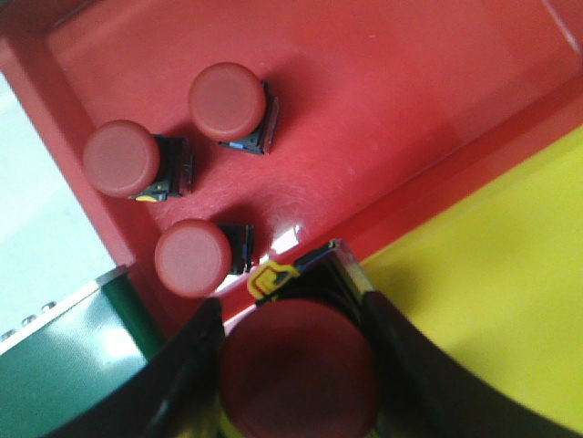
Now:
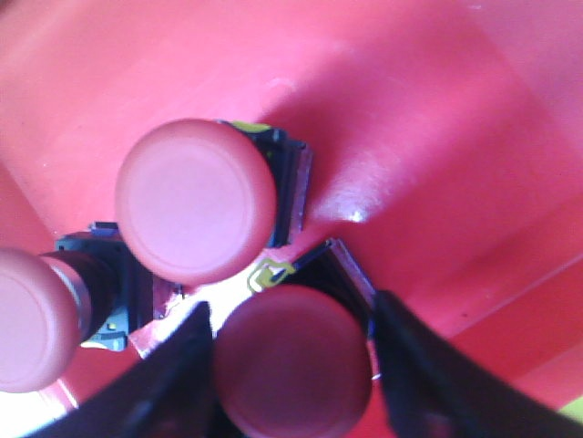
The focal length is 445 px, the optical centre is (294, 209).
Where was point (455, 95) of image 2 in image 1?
[358, 81]
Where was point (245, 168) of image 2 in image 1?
[252, 84]
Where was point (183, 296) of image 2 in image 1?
[192, 190]
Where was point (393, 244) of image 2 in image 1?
[320, 162]
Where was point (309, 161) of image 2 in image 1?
[276, 110]
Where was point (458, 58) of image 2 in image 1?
[361, 61]
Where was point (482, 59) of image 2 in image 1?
[373, 63]
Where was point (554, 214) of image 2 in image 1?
[406, 149]
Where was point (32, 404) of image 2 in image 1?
[77, 263]
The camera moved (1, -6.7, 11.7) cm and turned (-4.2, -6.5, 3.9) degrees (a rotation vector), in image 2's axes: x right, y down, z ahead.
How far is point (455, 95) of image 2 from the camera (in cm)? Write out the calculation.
Same point in image 1: (358, 81)
Lens distortion: small
Corrected for the turn = (358, 81) rotated by (4.2, 6.5, -3.9) degrees = (402, 35)
Shift in y = 35 - 95 = -60 px
Pixels from centre = 35 - 209 = -174 px
Depth = (focal length · move down - pixels from centre · move ahead) / shift = (445 · (-6.7) - (-174) · 11.7) / (-60) = (-2981.5 - (-2035.8)) / (-60) = -945.7 / (-60) = 15.8 cm
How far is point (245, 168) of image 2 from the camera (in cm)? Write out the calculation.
Same point in image 1: (252, 84)
Lens distortion: small
Corrected for the turn = (252, 84) rotated by (4.2, 6.5, -3.9) degrees = (293, 50)
Shift in y = 50 - 168 = -118 px
Pixels from centre = 50 - 209 = -159 px
Depth = (focal length · move down - pixels from centre · move ahead) / shift = (445 · (-6.7) - (-159) · 11.7) / (-118) = (-2981.5 - (-1860.3)) / (-118) = -1121.2 / (-118) = 9.5 cm
